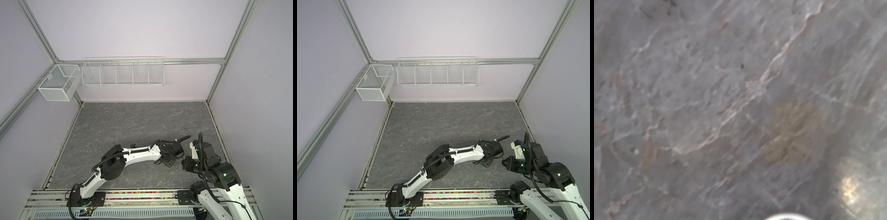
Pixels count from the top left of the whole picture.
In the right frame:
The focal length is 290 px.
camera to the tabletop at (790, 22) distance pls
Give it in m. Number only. 0.085
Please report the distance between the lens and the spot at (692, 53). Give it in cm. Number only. 8.9
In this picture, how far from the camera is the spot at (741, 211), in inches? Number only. 3.7
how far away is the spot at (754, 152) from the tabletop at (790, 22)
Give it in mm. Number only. 37
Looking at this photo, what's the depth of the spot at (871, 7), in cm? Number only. 8.3
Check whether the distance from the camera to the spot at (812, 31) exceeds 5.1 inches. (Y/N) N
